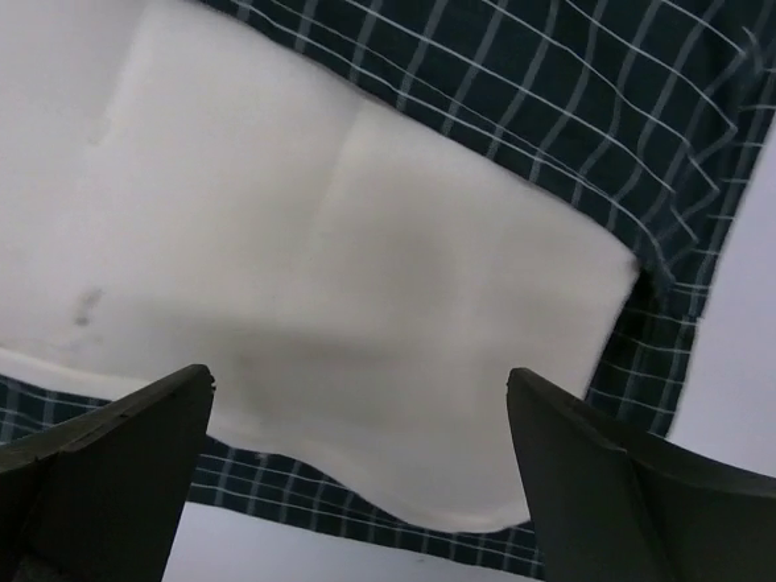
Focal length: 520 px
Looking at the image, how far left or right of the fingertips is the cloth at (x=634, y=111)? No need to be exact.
right by 13 centimeters
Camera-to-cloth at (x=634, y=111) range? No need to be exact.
26 centimeters
